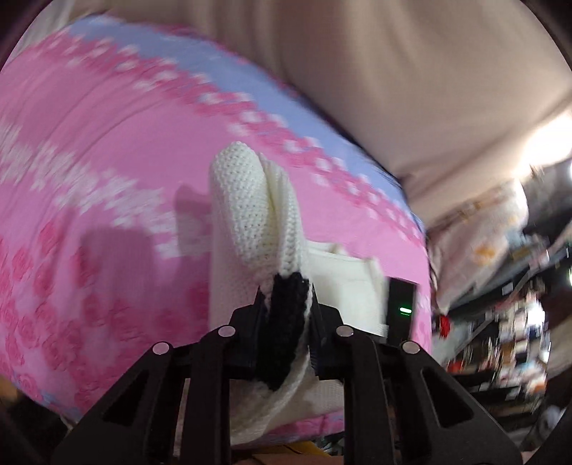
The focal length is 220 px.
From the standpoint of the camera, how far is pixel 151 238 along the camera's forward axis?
0.205m

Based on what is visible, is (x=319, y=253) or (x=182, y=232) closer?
(x=182, y=232)

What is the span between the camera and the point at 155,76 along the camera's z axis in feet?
0.874

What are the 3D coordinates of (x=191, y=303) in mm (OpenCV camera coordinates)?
(-101, 76, 210)

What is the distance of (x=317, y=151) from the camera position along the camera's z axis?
48.4 centimetres

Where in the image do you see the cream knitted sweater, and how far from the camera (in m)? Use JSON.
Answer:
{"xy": [250, 214], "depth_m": 0.125}

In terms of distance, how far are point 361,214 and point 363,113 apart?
0.974 ft

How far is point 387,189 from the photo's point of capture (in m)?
0.668

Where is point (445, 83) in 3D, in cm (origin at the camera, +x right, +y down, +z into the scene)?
(41.5, -38.9, 35.0)

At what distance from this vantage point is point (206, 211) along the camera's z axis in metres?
0.260

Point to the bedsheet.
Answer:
(89, 161)

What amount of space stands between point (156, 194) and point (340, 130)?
0.594 meters

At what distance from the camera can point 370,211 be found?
541 mm

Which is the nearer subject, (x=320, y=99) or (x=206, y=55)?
(x=206, y=55)

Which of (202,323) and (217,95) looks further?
(217,95)

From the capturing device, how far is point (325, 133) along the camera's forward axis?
0.546 meters

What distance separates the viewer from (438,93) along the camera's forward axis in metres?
0.384

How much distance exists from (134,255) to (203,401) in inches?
7.79

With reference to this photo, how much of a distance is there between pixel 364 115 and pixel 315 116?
0.472 ft
